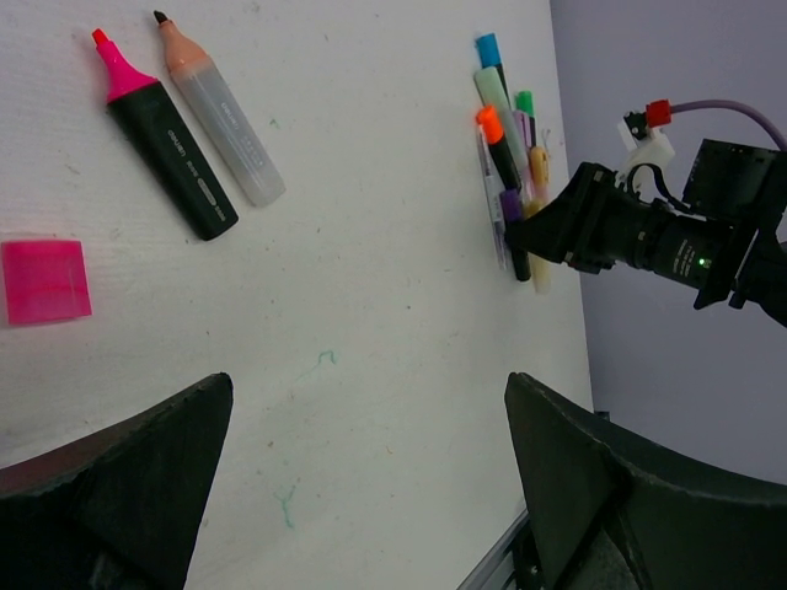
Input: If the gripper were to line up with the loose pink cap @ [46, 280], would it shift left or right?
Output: left
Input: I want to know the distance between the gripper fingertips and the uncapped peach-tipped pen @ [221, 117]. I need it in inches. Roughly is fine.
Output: 7
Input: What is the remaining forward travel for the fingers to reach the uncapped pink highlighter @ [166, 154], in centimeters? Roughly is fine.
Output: 11
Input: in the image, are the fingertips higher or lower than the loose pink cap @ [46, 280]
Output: lower
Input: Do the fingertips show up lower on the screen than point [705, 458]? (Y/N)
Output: N
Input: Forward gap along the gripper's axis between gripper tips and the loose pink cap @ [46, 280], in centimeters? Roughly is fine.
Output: 4
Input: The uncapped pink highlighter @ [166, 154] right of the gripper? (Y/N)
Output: N
